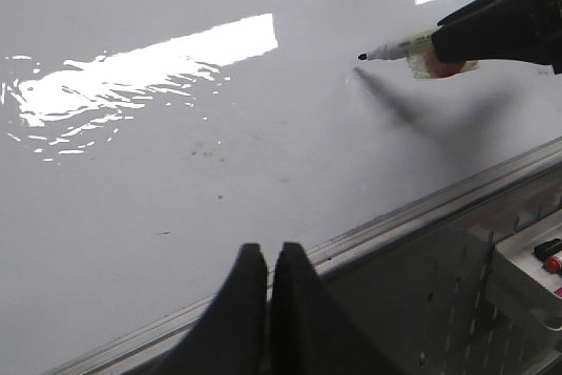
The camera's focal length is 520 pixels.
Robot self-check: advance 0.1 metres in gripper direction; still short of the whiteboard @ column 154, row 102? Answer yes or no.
yes
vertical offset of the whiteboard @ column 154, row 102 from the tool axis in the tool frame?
0.027 metres down
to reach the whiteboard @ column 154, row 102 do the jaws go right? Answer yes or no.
no
